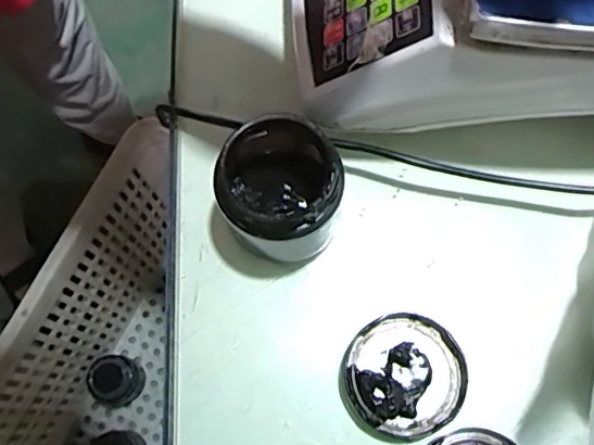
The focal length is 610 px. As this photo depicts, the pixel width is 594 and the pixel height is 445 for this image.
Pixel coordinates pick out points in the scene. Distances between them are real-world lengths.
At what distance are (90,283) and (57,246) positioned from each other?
98 millimetres

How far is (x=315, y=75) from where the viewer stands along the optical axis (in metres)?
0.338

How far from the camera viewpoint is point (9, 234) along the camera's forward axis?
93.0 cm

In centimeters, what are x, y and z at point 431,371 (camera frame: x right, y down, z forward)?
(7.4, 8.2, 33.0)

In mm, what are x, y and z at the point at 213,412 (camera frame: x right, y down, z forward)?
(-46, 105, 340)

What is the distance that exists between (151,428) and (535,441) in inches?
28.81

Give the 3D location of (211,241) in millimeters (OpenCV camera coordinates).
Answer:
(-51, 11, 367)

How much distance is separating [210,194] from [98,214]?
0.388 m

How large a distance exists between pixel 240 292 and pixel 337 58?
0.145 metres

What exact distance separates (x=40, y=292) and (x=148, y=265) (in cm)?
25.3

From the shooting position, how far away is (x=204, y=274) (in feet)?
1.187

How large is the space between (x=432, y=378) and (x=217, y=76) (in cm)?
23.0

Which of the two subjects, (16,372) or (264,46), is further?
(16,372)

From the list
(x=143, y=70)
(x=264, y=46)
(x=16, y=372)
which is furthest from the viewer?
(x=143, y=70)

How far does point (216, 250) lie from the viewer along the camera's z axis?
1.200ft

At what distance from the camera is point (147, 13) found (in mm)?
1241

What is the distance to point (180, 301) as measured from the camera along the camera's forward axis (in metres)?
0.356

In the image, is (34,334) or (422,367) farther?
(34,334)

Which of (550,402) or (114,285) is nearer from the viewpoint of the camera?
(550,402)

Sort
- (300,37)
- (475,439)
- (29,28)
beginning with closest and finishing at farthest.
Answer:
(475,439), (300,37), (29,28)

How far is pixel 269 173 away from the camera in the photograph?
13.89 inches

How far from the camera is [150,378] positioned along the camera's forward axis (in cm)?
95.3

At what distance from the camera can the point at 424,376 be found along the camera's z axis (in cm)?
32.9
